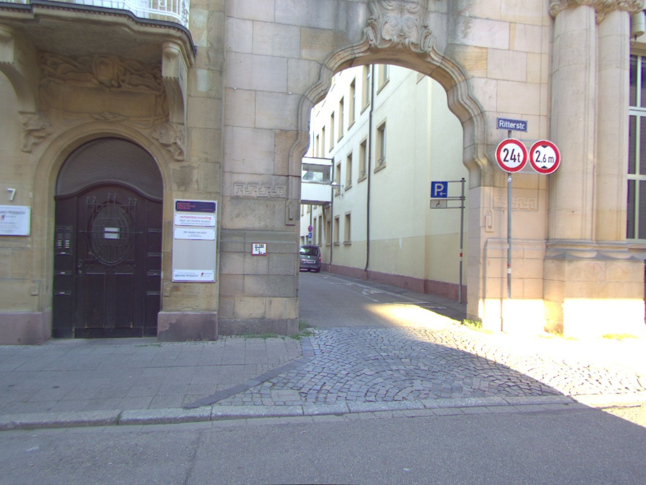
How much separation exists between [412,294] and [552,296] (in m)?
4.71

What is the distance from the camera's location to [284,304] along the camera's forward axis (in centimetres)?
659

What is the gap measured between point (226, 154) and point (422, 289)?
7861mm

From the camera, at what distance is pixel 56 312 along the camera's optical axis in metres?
5.85

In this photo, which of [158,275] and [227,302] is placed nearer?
[158,275]

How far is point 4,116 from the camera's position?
217 inches

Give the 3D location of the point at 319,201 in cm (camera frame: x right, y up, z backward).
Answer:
(-25, 273, -2760)

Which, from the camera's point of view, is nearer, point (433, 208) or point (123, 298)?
point (123, 298)

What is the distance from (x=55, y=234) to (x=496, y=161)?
24.1ft

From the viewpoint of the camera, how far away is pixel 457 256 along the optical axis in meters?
10.0

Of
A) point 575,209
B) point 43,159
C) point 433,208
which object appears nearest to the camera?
point 43,159

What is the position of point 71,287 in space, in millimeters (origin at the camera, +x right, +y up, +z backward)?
(-3803, -654, -5917)

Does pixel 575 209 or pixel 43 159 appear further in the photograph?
pixel 575 209

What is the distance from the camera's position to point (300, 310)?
8182 millimetres

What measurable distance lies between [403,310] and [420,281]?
3809 mm

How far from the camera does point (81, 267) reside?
5.97m

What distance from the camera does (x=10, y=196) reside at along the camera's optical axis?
5.50 metres

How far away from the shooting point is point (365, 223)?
1813 centimetres

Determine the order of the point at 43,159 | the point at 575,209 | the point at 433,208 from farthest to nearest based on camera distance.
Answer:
the point at 433,208 → the point at 575,209 → the point at 43,159

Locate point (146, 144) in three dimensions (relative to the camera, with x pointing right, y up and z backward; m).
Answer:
(-2.66, 1.41, -5.95)

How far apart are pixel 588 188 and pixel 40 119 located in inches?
358

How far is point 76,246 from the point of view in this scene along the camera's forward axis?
591cm

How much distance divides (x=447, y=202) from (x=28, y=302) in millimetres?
9590
